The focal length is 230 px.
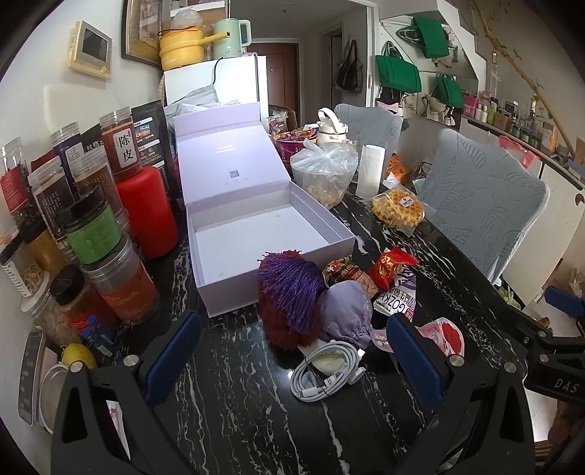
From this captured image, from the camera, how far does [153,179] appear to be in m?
0.303

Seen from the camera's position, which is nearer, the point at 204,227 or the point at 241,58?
the point at 204,227

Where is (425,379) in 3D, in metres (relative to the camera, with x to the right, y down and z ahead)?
(0.051, 0.050, 0.063)

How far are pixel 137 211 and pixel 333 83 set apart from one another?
3.221 meters

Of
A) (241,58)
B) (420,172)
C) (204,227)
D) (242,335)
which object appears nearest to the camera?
(242,335)

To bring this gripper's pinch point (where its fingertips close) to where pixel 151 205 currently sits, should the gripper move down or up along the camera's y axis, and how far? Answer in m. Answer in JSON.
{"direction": "up", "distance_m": 0.102}

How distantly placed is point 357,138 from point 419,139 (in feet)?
5.659

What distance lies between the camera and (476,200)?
48.4 centimetres

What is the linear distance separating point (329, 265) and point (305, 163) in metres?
0.262

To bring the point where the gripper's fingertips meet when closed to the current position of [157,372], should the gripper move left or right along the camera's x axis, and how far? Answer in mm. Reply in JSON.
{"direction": "left", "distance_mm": 48}

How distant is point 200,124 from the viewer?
464mm

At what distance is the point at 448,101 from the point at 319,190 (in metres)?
2.365

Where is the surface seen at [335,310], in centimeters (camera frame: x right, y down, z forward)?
(4.5, 6.4, 22.0)

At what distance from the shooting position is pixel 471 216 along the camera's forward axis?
499 mm

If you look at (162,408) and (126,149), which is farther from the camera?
(126,149)

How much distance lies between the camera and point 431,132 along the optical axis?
1767mm

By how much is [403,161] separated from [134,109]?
7.806 ft

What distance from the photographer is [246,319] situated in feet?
0.895

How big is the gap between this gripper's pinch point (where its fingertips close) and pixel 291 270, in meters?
0.087

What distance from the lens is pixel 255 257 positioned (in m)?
0.358

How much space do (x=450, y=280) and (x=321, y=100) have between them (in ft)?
11.196

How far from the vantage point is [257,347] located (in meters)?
0.242

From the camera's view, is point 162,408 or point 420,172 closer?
point 162,408

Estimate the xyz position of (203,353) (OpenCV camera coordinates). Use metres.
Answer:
(-0.106, 0.127, 0.233)

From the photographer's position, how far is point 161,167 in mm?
393

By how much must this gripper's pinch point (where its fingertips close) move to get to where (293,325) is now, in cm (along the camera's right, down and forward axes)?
(0.2, 3.6, 6.5)

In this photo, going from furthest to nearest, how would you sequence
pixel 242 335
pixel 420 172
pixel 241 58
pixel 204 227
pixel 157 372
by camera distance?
pixel 420 172 > pixel 241 58 > pixel 204 227 > pixel 242 335 > pixel 157 372
